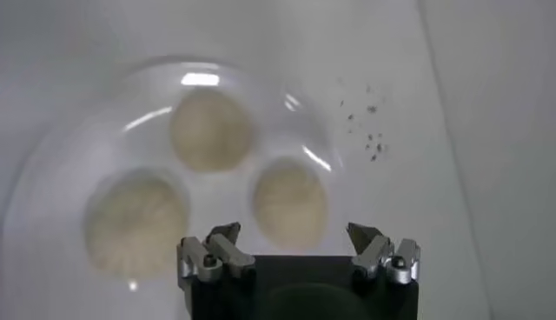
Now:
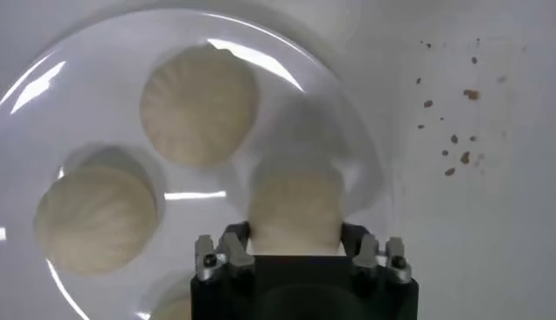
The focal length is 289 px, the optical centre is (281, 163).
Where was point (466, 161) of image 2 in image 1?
[380, 150]
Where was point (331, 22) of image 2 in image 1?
[287, 69]
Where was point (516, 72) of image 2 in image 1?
[392, 94]
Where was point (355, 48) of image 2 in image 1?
[304, 84]
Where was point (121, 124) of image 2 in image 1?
[147, 148]
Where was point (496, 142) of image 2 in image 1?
[394, 135]
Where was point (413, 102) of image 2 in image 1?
[344, 115]
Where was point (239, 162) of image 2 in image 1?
[243, 167]
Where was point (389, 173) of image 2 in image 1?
[341, 162]
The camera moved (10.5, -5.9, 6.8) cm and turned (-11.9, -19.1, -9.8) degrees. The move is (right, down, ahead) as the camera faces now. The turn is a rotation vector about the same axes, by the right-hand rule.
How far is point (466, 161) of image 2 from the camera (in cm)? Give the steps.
Match in image 1: (380, 150)
Lens distortion: small
Corrected for the turn = (380, 150) rotated by (11.9, 19.1, 9.8) degrees = (519, 110)
Disparity in x = 519 - 466 = 53 px
Pixels from centre = 519 - 281 = 238 px
Depth = (focal length * move right - pixels from centre * move ahead) / disparity = (289 * 10.5 - 238 * 6.8) / 53 = (3034.5 - 1618.4) / 53 = 1416.1 / 53 = 26.7 cm
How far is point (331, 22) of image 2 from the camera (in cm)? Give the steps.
Match in image 1: (287, 69)
Lens distortion: small
Corrected for the turn = (287, 69) rotated by (11.9, 19.1, 9.8) degrees = (419, -3)
Disparity in x = 419 - 331 = 88 px
Pixels from centre = 419 - 281 = 138 px
Depth = (focal length * move right - pixels from centre * move ahead) / disparity = (289 * 10.5 - 138 * 6.8) / 88 = (3034.5 - 938.4) / 88 = 2096.1 / 88 = 23.8 cm
